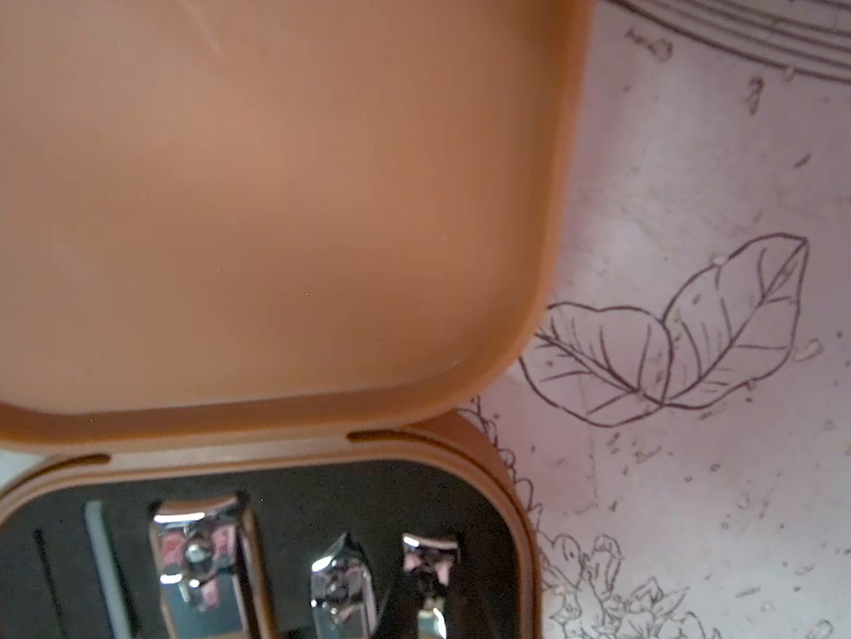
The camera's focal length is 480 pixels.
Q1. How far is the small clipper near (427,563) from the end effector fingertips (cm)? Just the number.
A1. 1

